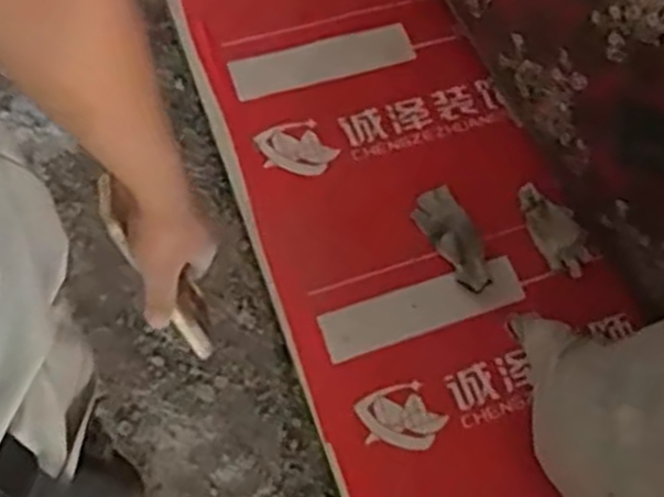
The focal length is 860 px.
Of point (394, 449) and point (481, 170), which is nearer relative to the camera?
point (394, 449)

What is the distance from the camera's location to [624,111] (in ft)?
4.231

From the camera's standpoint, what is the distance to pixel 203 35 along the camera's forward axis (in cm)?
152.5

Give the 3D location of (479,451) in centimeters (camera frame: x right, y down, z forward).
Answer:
(22.7, 31.3, 132.4)

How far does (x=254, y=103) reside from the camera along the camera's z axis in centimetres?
150.5

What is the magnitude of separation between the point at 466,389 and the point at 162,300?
2.619 feet

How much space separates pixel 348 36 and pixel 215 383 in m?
0.664

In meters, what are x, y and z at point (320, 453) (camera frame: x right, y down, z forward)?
(-0.017, 0.318, 1.342)

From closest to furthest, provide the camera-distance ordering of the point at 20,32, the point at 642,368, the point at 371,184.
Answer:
the point at 20,32 → the point at 642,368 → the point at 371,184

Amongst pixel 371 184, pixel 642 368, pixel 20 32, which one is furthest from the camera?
pixel 371 184

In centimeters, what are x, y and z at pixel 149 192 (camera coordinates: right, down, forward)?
(-12.5, -3.8, 59.8)

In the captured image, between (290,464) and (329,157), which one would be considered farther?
(329,157)

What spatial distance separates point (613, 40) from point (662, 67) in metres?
0.089

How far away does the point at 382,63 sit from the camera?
5.127ft

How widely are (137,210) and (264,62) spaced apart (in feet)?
3.136

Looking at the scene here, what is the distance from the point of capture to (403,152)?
1505mm

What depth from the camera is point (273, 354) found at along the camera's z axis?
54.99 inches

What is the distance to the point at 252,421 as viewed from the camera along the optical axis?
1.368m

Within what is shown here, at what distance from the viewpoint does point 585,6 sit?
1260 mm

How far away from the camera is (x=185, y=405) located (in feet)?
4.524

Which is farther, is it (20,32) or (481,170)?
(481,170)

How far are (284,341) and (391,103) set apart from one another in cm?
46.6

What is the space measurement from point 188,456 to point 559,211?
28.64 inches
